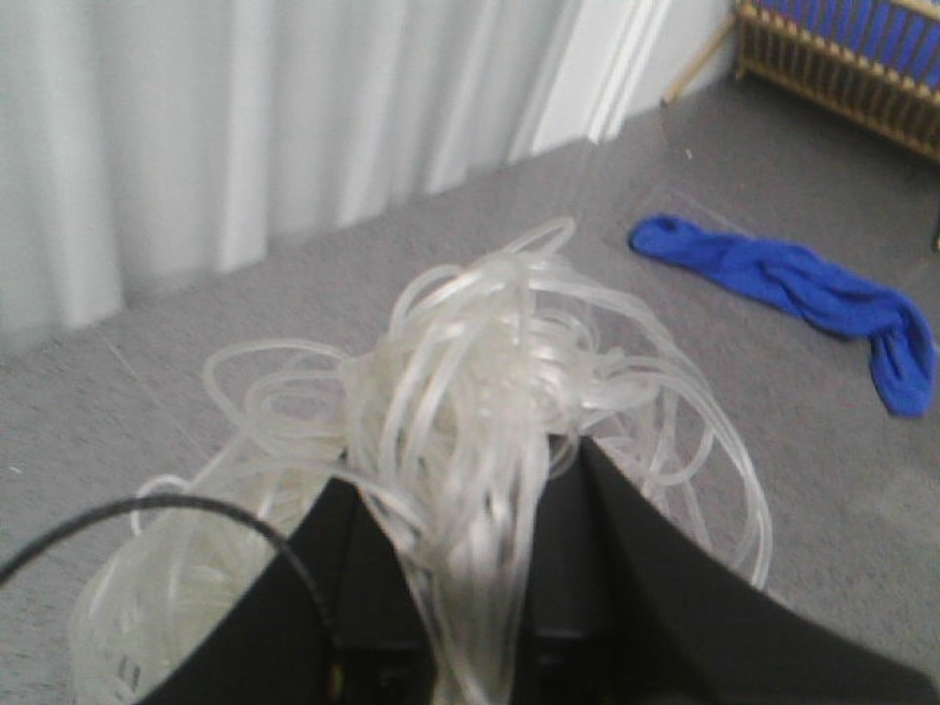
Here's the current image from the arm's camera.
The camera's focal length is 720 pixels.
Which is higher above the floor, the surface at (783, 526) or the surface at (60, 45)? surface at (60, 45)
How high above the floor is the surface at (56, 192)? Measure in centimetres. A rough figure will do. 13
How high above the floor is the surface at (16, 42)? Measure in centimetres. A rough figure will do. 24
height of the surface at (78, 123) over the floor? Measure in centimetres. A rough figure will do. 18
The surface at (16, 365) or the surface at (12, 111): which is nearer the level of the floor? surface at (16, 365)
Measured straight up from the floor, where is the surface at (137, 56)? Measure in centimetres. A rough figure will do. 22
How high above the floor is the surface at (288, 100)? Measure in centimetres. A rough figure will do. 16
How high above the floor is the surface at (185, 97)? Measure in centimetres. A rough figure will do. 18
